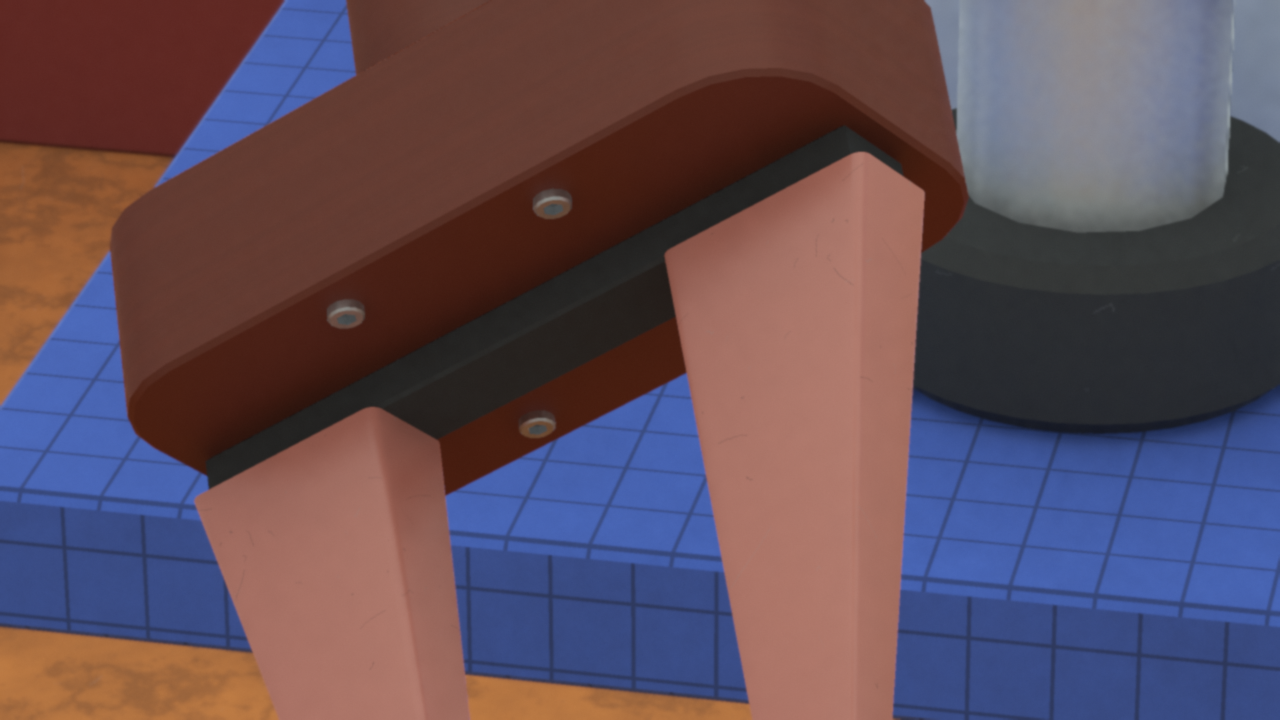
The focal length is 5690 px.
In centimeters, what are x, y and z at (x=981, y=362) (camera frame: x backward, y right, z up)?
(-106.8, 6.4, 0.0)

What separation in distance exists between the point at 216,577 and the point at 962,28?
17.5cm

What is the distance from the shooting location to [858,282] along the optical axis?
70.7 centimetres

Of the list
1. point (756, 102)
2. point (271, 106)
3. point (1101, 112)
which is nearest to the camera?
point (756, 102)

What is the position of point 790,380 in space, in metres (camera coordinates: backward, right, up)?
(-0.708, 0.019, -0.003)

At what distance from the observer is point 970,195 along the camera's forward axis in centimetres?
108.4

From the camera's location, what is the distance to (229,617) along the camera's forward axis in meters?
1.055

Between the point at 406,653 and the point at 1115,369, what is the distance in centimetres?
35.4

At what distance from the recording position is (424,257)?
28.79 inches

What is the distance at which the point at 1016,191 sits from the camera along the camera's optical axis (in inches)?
42.21

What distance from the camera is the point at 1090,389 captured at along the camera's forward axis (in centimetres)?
106.4

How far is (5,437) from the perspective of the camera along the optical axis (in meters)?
1.073

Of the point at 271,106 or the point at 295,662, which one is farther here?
the point at 271,106

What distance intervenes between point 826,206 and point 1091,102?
352 mm

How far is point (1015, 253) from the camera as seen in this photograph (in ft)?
3.484

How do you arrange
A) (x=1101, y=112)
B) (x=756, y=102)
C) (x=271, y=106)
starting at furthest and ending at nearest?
1. (x=271, y=106)
2. (x=1101, y=112)
3. (x=756, y=102)

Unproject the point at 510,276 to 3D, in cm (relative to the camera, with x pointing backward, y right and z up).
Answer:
(-73.8, -1.7, 1.1)

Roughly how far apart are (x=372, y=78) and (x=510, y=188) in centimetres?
3.2

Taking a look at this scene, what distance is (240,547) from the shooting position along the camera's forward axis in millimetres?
754

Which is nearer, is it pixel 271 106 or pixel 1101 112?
pixel 1101 112

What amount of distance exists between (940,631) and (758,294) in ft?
1.039
